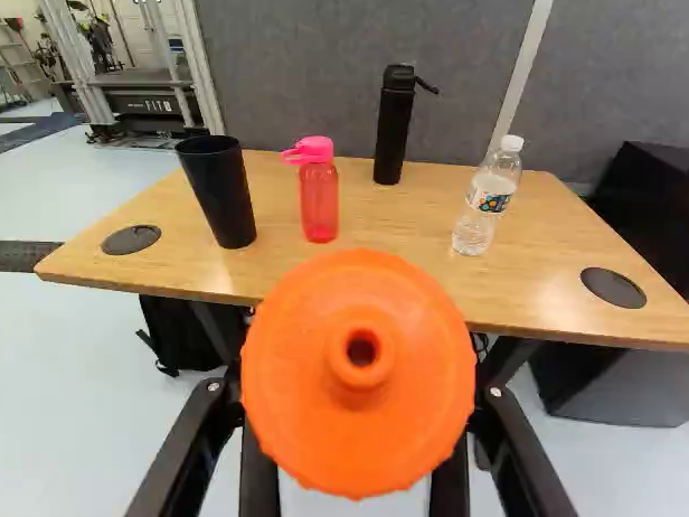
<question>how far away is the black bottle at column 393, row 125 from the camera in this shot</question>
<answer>~23.6 inches.</answer>
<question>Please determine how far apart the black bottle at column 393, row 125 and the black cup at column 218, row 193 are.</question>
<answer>~15.9 inches.</answer>
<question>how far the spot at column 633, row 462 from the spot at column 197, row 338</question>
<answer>~58.1 inches.</answer>
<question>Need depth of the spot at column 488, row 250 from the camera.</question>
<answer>~19.0 inches.</answer>
